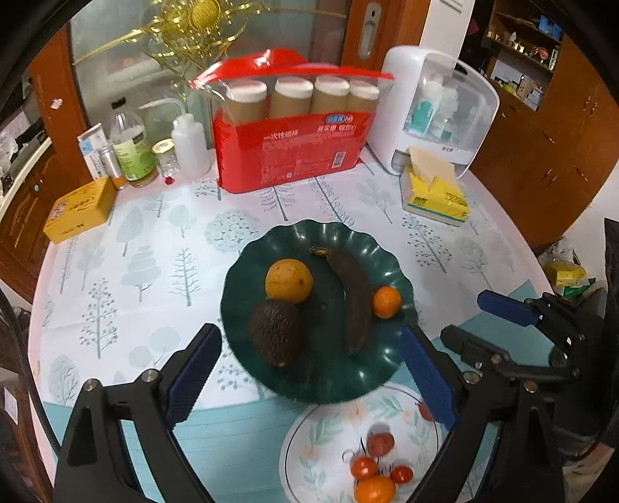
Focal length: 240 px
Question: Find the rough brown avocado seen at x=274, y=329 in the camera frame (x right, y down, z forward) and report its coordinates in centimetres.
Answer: (-3.2, 6.3, 21.9)

